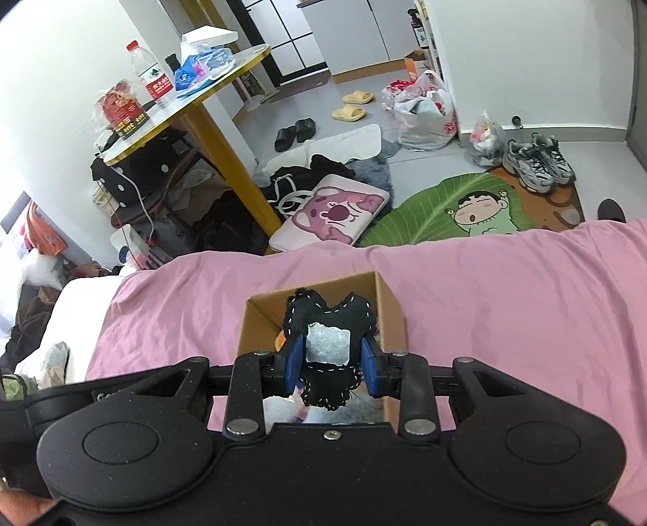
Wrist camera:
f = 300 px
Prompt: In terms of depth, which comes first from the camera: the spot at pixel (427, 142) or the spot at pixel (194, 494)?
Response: spot at pixel (194, 494)

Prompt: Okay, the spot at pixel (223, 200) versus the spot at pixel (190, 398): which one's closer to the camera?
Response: spot at pixel (190, 398)

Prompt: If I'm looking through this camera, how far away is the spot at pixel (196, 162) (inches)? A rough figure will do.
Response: 52

